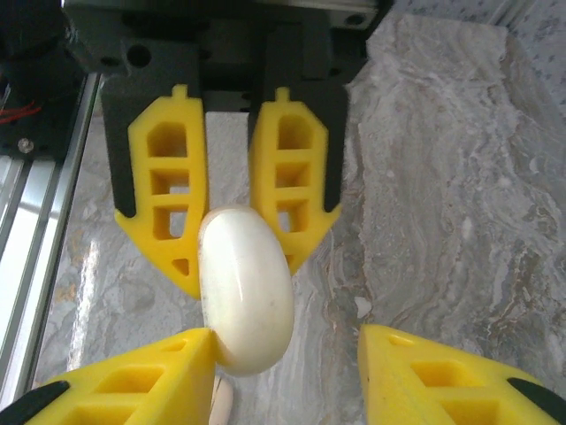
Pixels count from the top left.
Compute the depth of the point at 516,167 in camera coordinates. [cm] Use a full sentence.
The estimated depth of the point at 516,167 from the camera is 49.3 cm.
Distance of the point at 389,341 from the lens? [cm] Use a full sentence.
From the lens, the point at 389,341 is about 8.0 cm away.
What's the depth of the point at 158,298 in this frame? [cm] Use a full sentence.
The estimated depth of the point at 158,298 from the camera is 32.1 cm.
